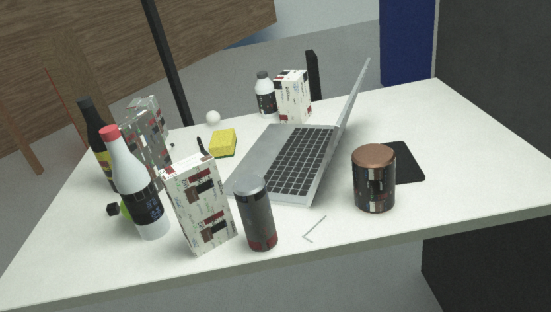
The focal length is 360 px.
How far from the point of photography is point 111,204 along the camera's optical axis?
78.4 centimetres

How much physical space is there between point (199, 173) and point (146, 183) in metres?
0.135

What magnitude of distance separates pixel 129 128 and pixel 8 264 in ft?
6.426

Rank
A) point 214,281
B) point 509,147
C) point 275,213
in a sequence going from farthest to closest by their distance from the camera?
point 214,281 → point 509,147 → point 275,213

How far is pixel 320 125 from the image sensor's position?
0.940 m

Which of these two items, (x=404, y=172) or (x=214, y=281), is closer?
(x=404, y=172)

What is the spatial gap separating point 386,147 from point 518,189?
0.825 feet

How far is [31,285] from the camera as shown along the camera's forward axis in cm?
64.9

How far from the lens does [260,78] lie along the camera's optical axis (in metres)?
0.997

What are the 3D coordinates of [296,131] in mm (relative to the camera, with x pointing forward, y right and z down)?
(930, 55, -62)

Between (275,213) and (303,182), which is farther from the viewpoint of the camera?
(303,182)

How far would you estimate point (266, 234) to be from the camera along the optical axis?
0.598 m

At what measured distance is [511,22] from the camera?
2.389ft

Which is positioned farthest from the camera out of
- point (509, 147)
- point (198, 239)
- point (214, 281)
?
point (214, 281)

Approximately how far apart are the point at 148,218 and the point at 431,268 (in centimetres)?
120.7

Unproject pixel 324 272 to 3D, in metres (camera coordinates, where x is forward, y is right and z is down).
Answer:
(1.663, 0.224, 0.538)

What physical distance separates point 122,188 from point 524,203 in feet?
2.266

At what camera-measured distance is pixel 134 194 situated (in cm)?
63.5

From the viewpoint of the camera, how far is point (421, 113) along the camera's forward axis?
0.927 m

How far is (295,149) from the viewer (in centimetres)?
86.0

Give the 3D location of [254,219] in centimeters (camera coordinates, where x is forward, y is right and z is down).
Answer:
(57.5, -3.3, 10.1)

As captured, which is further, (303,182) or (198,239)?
(303,182)

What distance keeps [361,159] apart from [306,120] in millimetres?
406
